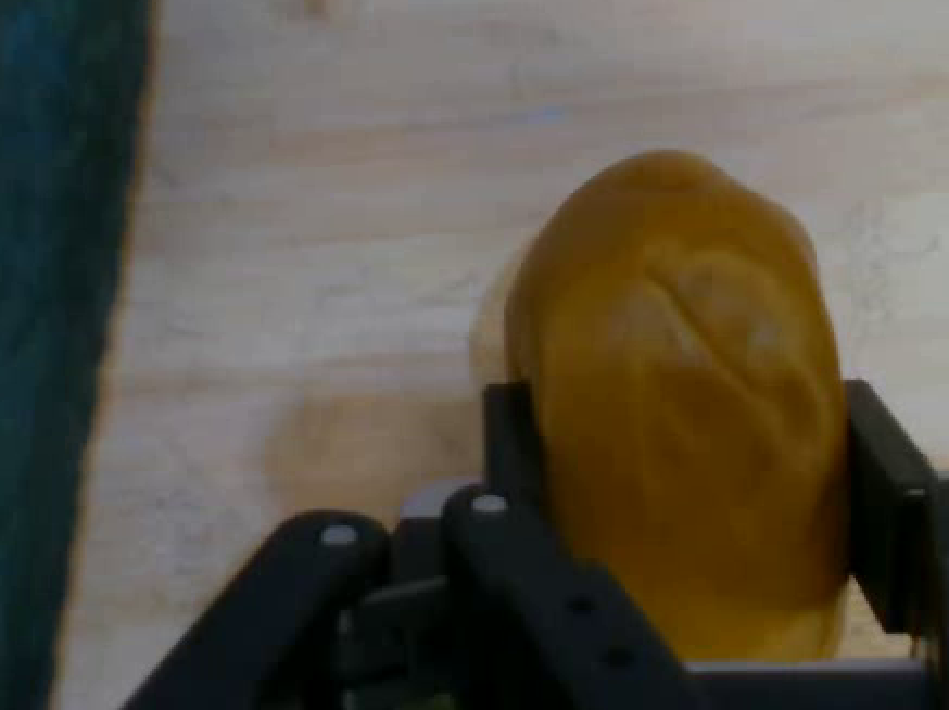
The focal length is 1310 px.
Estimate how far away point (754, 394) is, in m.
0.160
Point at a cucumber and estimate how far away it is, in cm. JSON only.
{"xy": [9, 252], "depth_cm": 25.0}
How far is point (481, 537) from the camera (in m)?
0.125
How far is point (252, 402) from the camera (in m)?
0.277
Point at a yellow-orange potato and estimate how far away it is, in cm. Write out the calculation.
Position in the image: (678, 383)
Opposite edges: (533, 409), (846, 405)
Apparent span = √((846 − 533)² + (409 − 405)²) = 313 px
True span ≈ 3.9 cm
Depth = focal length × true span ÷ apparent span = 1310 × 3.9 ÷ 313 = 16.3 cm
